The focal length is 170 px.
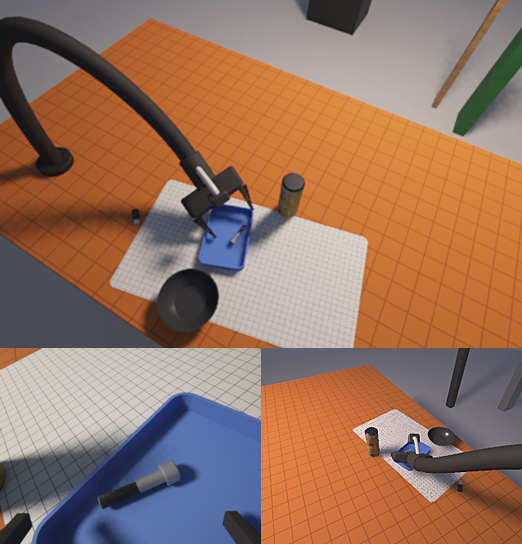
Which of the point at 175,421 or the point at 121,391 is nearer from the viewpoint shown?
the point at 175,421

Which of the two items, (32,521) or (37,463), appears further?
(37,463)

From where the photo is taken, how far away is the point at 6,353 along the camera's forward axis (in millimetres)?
311

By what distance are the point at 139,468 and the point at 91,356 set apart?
0.198 metres

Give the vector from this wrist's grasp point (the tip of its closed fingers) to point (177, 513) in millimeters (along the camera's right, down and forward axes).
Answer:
(32, 3, 16)

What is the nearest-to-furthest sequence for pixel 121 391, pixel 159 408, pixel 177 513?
pixel 177 513 < pixel 159 408 < pixel 121 391

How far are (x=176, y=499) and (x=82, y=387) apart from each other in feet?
0.560

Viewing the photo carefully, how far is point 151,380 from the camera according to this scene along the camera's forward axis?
7.51 inches

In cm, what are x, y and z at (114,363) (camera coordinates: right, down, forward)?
(-2.1, -10.9, 22.4)

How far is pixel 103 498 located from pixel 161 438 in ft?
0.221

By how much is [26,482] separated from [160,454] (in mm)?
117

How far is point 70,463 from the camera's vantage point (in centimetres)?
14.9

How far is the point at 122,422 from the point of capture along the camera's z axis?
0.164m

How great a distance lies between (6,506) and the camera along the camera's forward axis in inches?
5.41

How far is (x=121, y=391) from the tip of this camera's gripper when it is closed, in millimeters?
141

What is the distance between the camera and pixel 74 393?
0.204 metres

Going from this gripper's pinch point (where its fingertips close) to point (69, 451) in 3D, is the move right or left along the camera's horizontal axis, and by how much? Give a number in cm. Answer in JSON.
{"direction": "left", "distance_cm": 5.6}

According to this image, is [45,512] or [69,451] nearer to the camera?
[45,512]

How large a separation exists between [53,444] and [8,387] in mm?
149

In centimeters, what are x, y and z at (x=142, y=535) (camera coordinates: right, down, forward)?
(0.8, 5.6, 10.5)

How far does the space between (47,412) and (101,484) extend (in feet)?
0.391

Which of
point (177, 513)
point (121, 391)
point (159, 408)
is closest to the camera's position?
point (177, 513)

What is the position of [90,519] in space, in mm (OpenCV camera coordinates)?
(-28, 51, 117)

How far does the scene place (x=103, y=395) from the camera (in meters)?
0.192

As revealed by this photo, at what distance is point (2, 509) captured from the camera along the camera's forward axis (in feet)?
0.447

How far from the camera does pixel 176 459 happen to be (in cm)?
12.9
